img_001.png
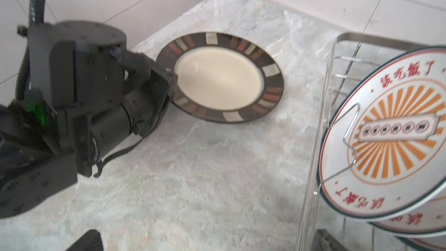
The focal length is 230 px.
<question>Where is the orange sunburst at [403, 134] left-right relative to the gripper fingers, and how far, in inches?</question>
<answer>right by 8.0</answer>
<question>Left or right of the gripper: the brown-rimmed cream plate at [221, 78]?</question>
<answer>right</answer>
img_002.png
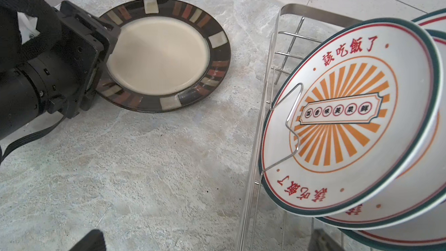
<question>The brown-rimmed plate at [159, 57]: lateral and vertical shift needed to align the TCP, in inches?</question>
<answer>left by 2.4, then up by 0.0</answer>
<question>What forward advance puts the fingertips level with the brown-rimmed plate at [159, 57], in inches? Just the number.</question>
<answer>11.6</answer>
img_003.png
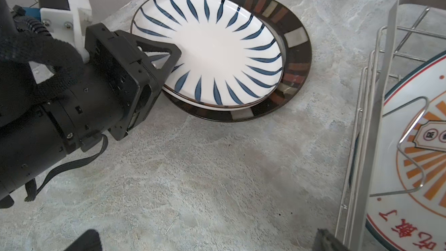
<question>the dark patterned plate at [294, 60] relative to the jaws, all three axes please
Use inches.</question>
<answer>right by 5.2, then up by 0.3, then forward by 9.5</answer>
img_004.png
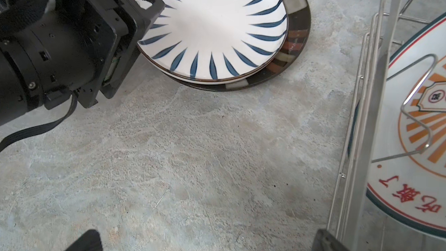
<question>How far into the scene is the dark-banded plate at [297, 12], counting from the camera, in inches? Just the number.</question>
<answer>11.6</answer>
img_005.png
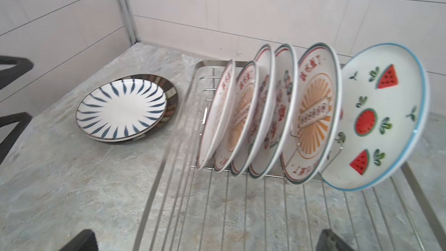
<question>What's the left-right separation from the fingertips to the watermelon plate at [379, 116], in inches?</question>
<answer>right by 9.5</answer>
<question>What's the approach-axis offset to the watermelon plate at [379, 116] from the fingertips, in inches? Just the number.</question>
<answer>8.0</answer>
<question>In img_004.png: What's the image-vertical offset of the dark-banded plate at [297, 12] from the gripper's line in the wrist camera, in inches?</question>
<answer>up by 2.6</answer>
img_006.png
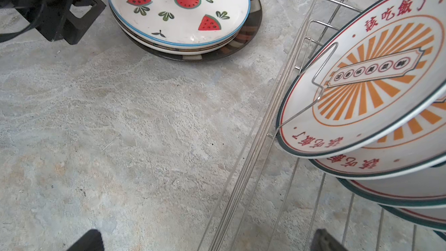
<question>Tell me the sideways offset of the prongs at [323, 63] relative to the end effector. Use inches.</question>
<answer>right by 5.8</answer>
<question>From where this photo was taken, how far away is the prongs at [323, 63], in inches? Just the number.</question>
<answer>10.4</answer>
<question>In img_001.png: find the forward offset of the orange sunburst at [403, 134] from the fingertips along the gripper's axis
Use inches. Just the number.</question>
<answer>5.0</answer>
